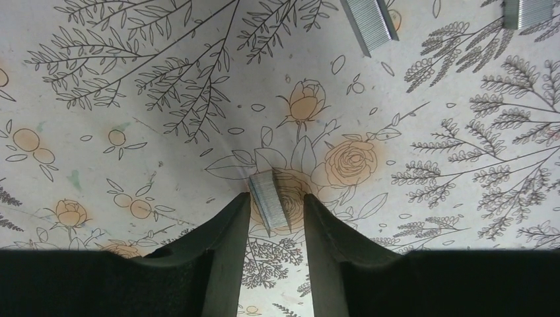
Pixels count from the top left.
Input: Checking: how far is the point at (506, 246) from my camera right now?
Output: 17.2 centimetres.
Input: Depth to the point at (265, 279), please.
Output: 18.0 centimetres.
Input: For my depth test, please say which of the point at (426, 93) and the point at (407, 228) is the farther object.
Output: The point at (407, 228).
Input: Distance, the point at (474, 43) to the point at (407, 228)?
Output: 10.0 centimetres.
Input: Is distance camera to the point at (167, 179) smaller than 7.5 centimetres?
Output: Nope.
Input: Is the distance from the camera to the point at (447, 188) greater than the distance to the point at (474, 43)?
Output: Yep.
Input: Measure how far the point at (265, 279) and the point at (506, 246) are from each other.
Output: 15.0 centimetres.
